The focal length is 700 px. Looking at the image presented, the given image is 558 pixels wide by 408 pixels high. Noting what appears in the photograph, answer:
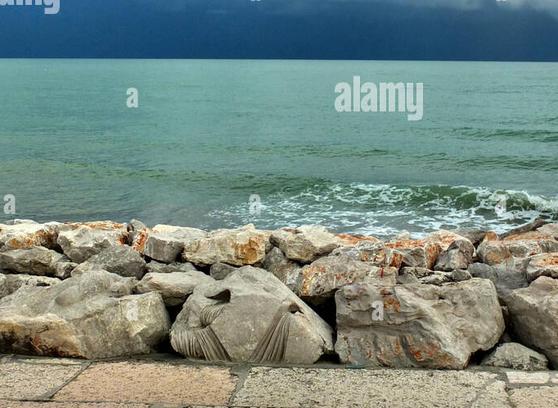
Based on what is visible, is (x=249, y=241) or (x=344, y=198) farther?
(x=344, y=198)

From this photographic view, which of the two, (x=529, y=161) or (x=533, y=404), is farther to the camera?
(x=529, y=161)

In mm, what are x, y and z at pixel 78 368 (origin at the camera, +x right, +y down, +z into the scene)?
(-1200, 990, 4591)

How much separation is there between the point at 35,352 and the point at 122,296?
2.22 ft

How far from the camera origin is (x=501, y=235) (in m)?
11.2

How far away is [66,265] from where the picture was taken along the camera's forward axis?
689 centimetres

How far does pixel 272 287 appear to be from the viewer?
512 cm

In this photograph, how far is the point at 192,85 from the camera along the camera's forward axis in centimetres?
7140

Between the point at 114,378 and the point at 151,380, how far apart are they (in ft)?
0.74

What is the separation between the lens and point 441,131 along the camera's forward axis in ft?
96.8

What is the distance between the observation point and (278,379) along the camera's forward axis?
425cm

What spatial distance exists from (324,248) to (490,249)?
1.75 meters

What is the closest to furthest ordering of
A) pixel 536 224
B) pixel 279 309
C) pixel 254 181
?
pixel 279 309
pixel 536 224
pixel 254 181

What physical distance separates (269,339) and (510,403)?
1.59 m

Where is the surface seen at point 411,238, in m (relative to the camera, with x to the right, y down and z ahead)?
(2.21, 0.57, 11.50)

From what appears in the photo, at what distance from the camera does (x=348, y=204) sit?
55.4 feet

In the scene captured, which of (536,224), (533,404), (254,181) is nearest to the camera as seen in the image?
(533,404)

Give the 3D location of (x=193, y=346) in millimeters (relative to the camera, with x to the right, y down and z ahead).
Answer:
(-538, 918, 4754)

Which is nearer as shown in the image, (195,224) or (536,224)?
(536,224)

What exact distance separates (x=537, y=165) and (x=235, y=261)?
17.1 meters

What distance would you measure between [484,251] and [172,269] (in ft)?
10.2

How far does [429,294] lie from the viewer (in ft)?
16.1

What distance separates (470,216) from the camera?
50.5 feet
